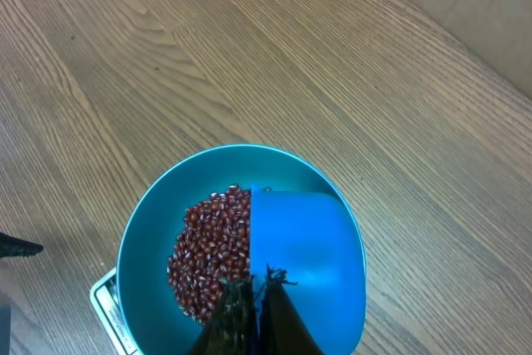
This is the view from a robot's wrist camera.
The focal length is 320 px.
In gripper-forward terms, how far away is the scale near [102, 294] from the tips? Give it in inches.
Still 6.0 inches.

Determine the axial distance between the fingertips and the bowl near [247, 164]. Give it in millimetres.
Estimated 164 millimetres.

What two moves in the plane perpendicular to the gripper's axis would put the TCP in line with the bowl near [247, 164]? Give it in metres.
The alignment correction needed for the bowl near [247, 164] in the gripper's own frame is 0.014 metres to the left and 0.025 metres down.

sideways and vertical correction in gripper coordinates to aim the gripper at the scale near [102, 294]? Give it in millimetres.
In the tool frame, pointing the fingers straight at the scale near [102, 294] calls for a shift of 150 millimetres to the left and 152 millimetres down.

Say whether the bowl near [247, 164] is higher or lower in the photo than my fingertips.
In the photo, the bowl near [247, 164] appears higher than the fingertips.

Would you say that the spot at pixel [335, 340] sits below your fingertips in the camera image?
Yes.

